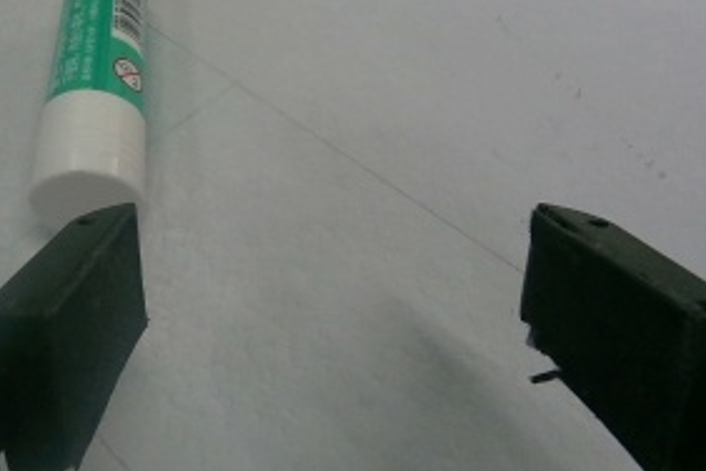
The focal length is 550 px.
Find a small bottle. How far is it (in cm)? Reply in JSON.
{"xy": [88, 176], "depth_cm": 11.8}
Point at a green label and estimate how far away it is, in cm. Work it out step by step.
Position in the image: (98, 63)
Endpoints: (62, 27), (141, 39)
Span in the image = √((141 - 62)² + (39 - 27)²) = 80 px
Physical span ≈ 2.1 cm
Depth = focal length · physical span / span in the image = 550 · 2.1 / 80 = 14.4 cm
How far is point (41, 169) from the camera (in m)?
0.12
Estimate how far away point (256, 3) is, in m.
0.19
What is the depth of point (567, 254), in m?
0.08
